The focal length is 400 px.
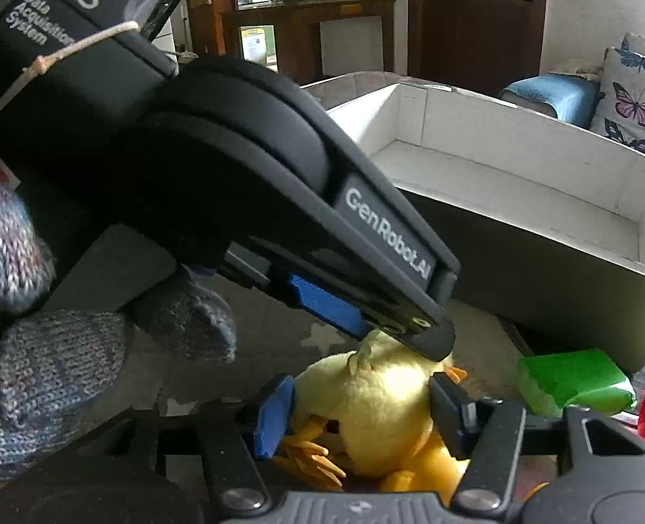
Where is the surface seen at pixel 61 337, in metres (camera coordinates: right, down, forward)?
(-0.066, 0.017, 0.083)

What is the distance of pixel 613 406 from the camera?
0.145 meters

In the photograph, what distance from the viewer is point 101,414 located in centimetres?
19.4

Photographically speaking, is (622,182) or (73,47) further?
(622,182)

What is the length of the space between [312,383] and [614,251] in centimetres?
26.8

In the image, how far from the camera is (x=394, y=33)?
86.38 inches

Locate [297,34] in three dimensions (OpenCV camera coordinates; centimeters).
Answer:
(-21.3, -165.1, 258.8)

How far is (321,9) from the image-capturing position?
1872mm

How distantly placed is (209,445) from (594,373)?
17.7cm

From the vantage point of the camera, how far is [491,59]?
1.950 metres

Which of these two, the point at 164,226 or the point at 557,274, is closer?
the point at 164,226

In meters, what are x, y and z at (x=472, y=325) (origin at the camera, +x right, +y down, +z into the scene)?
(0.089, 0.038, 0.225)

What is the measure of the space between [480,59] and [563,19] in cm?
64.3

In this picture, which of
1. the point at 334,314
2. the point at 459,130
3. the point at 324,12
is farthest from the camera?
the point at 324,12

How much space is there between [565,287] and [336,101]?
1.574 feet

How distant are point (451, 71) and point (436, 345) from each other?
8.148 ft

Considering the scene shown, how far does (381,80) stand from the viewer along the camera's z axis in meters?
0.673

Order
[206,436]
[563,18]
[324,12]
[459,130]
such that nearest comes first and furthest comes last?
[206,436] < [459,130] < [563,18] < [324,12]

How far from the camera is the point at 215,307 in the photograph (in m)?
0.111

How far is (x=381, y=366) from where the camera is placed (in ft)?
0.470

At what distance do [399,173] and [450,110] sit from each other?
83 millimetres

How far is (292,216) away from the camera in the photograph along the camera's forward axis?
70mm

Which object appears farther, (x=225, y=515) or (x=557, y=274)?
(x=557, y=274)
